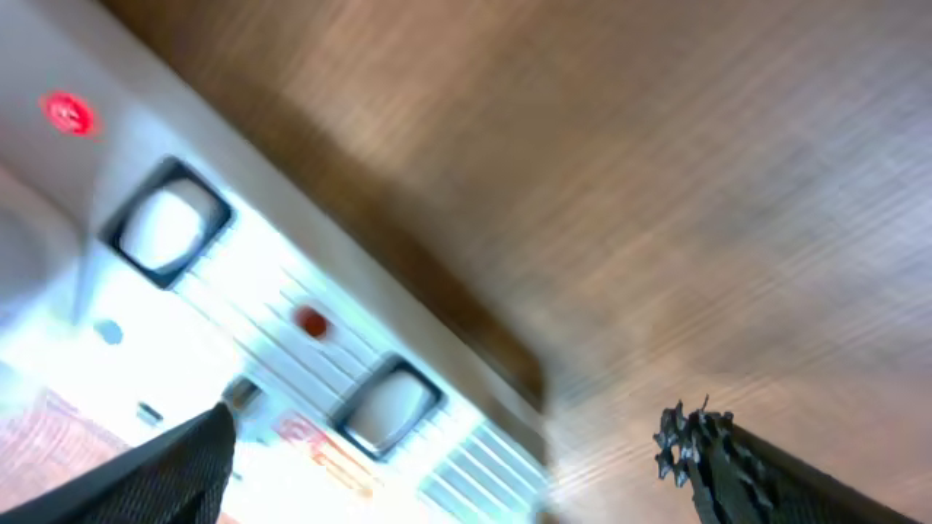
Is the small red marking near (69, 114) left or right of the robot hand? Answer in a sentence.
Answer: Horizontally, the small red marking near (69, 114) is offset from the gripper to the left.
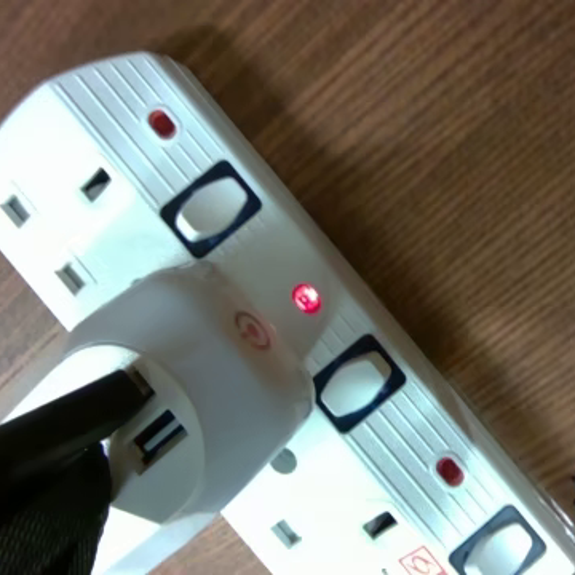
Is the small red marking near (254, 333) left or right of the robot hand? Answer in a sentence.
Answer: Horizontally, the small red marking near (254, 333) is offset from the gripper to the left.
